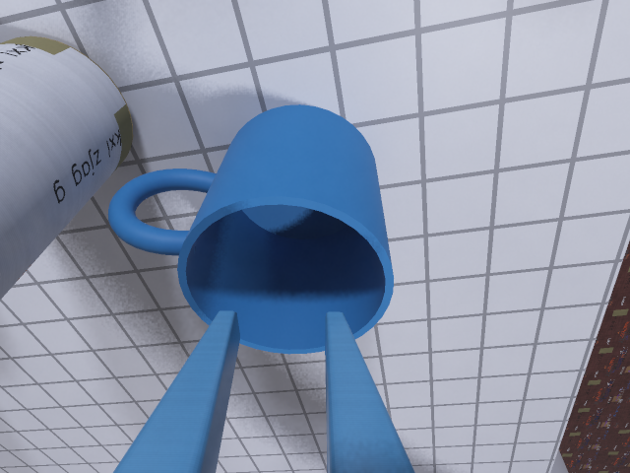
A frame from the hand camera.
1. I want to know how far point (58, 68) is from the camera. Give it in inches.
6.2
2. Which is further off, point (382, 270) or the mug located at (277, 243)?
mug located at (277, 243)
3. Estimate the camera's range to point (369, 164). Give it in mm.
178
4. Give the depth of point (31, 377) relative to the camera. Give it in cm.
33.6
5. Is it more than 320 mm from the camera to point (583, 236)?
no
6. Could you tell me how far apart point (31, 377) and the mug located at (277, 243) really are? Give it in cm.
26.4
